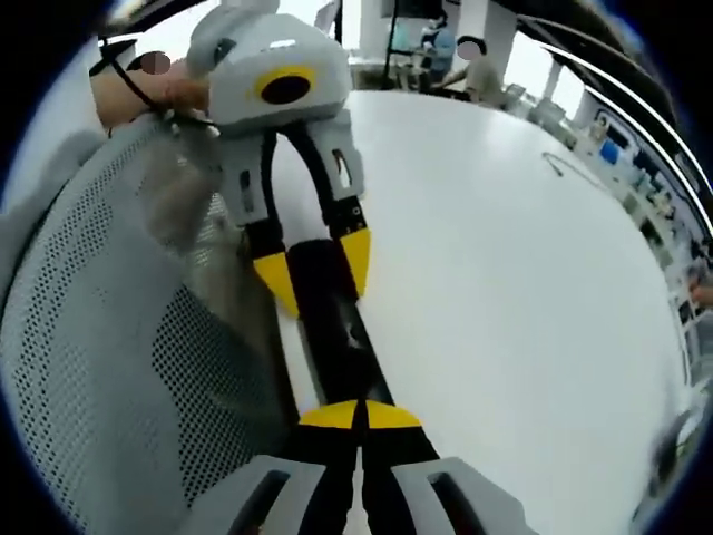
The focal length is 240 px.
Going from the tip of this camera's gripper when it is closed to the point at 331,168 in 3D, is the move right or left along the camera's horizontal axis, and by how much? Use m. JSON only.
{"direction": "left", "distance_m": 0.027}

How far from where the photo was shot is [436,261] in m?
0.199

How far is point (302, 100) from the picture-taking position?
0.091 metres

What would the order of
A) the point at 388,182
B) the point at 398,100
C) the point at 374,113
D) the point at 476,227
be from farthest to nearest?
the point at 398,100, the point at 374,113, the point at 388,182, the point at 476,227

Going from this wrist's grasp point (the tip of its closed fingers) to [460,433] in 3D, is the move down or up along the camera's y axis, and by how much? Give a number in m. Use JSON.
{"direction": "down", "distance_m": 0.045}

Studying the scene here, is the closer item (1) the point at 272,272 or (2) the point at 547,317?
(1) the point at 272,272

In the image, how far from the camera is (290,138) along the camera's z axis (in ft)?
0.448

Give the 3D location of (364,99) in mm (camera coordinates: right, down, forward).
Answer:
(20, -477, 467)

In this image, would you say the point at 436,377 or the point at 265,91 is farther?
the point at 436,377

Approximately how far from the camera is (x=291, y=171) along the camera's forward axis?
0.857 ft

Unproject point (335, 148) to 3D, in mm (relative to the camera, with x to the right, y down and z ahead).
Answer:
(-13, -86, 130)

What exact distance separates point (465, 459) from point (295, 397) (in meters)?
0.123

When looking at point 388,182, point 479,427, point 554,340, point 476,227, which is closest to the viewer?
point 479,427

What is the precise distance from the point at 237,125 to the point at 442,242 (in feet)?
0.633

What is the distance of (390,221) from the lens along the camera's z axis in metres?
0.222

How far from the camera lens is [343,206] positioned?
0.143 meters

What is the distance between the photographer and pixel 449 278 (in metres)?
0.190

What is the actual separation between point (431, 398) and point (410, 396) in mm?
15

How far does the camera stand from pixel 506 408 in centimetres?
13.4

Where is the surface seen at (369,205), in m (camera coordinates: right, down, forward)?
(0.012, -0.082, 0.232)

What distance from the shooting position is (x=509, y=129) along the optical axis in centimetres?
47.5

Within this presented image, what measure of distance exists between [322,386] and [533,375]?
16.8cm

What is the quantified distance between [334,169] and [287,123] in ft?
0.143

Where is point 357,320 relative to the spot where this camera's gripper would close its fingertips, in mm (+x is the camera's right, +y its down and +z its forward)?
(-11, -32, 29)

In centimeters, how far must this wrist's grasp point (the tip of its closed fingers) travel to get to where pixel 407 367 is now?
3.3

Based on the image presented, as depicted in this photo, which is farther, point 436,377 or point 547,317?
point 547,317

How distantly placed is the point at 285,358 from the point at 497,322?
16.7 cm
